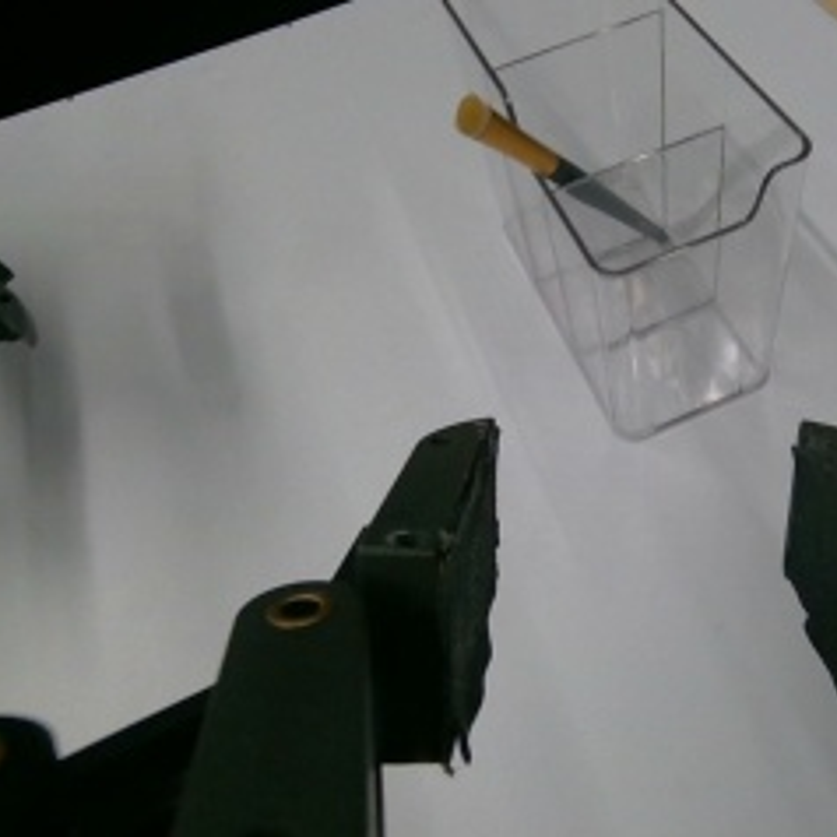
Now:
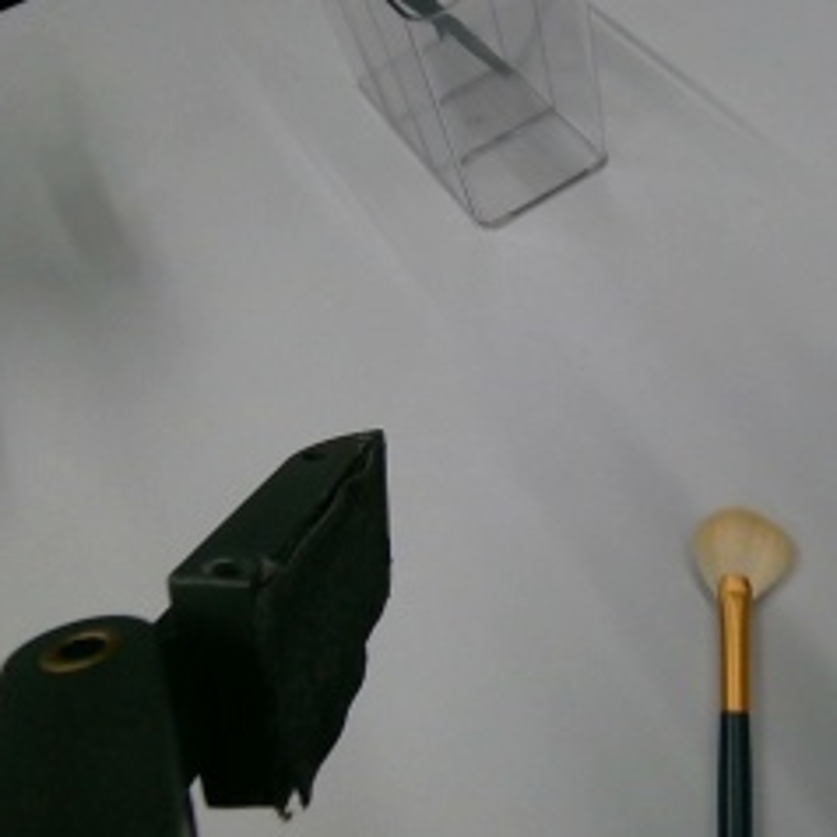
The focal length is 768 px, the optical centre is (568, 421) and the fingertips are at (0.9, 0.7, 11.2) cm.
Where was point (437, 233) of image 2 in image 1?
[570, 428]
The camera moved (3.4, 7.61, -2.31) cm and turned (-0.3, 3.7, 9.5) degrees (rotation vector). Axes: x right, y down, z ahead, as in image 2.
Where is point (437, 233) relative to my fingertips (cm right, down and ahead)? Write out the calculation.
Same point in image 1: (570, 428)
Lens distortion: small
Corrected for the turn = (570, 428) rotated by (0.3, -3.7, -9.5) degrees = (521, 428)
Parallax in y = 428 - 233 = 195 px
Pixels from centre = 428 - 421 = 7 px
Depth = (focal length × move down - pixels from centre × move ahead) / parallax = (768 × 7.61 - 7 × (-2.31)) / 195 = (5844.48 - (-16.17)) / 195 = 5860.65 / 195 = 30.1 cm
Right of the camera = (x - centre x) × depth / focal length = (437 - 568) × 30.1 / 768 = -5.1 cm
Down from the camera = (y - centre y) × depth / focal length = (233 - 421) × 30.1 / 768 = -7.4 cm
From the fingertips = (right, down, depth) - fingertips = (-5.1, -7.4, 30.1) - (0.9, 0.7, 11.2) = (-6.0, -8.1, 18.9) cm
If I closed now, would that point be between the fingertips? no
